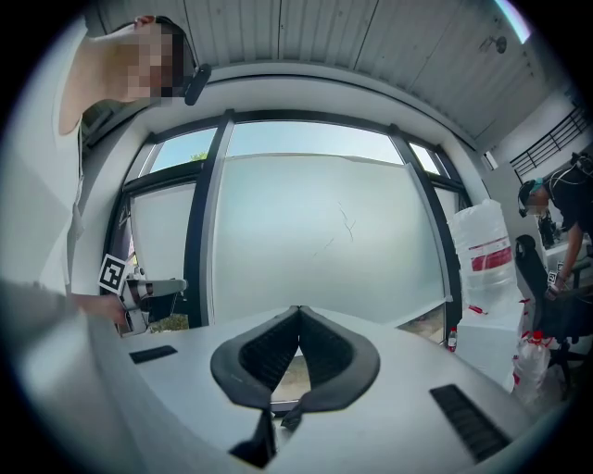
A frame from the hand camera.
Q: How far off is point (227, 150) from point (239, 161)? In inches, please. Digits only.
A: 8.0
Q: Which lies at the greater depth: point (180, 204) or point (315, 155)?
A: point (315, 155)
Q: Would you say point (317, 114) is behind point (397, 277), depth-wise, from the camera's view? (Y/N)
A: Y
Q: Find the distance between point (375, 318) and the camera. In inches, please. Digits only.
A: 27.3
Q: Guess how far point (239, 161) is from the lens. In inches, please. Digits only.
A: 34.3
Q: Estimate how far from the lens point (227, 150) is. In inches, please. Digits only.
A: 36.0
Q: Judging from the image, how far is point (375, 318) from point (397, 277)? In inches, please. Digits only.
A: 11.9
